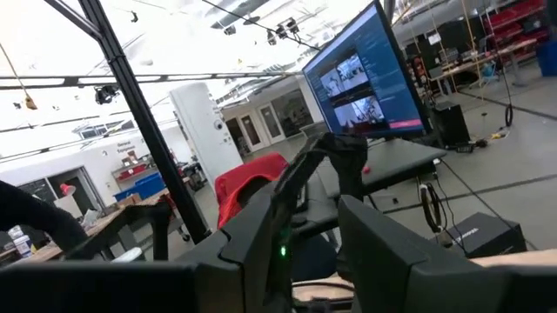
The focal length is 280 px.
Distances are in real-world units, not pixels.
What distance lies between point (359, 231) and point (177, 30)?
4256mm

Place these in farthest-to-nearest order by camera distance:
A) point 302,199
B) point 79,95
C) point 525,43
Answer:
point 525,43, point 79,95, point 302,199

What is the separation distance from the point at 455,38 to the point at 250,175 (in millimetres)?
5316

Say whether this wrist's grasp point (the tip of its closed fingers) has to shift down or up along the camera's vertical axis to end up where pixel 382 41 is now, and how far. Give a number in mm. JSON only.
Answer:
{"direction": "up", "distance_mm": 365}

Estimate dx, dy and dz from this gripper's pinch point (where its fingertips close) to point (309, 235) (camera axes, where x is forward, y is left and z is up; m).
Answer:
(0.973, -0.108, -0.280)

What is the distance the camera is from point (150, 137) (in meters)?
0.665

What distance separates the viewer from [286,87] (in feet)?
17.029

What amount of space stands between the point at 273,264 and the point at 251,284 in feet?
1.359

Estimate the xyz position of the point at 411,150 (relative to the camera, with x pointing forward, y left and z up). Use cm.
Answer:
(116.1, -54.8, 2.7)

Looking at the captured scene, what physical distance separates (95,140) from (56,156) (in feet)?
1.815

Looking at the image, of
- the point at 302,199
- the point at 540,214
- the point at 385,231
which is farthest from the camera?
the point at 540,214

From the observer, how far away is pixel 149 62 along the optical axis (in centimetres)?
401.2

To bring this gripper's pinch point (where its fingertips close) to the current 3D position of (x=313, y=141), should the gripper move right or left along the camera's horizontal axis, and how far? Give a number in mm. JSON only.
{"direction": "right", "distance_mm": 60}

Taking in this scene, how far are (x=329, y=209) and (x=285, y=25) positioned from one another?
4516 mm

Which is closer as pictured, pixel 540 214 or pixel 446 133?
pixel 540 214

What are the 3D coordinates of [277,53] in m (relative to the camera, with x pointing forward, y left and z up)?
(4.981, 0.024, 1.840)

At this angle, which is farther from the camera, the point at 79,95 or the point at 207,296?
the point at 79,95

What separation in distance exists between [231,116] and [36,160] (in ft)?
9.631

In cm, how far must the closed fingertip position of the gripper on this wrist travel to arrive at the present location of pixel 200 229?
65.0

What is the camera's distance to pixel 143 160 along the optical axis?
468.8 cm

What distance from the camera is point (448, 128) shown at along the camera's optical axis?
3721 mm

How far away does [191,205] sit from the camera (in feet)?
2.296

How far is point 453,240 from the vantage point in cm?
163.2

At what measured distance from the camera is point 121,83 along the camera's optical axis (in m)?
0.641

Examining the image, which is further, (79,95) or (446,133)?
(79,95)

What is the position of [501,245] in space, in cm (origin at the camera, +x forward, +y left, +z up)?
(154.4, -123.3, -48.8)

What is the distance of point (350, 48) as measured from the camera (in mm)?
1003
